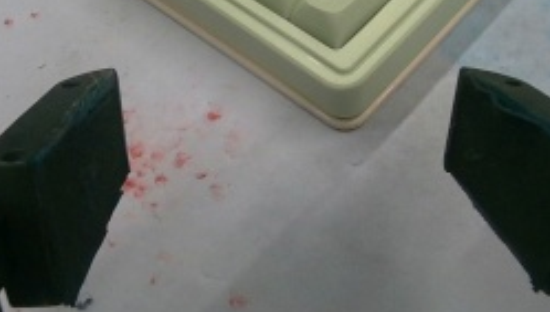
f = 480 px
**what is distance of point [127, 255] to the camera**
5.4 in

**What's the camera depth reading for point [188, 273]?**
5.1 in

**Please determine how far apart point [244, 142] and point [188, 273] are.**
1.6 in

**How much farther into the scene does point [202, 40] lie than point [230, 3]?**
1.0 in

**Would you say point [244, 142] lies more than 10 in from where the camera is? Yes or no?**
no

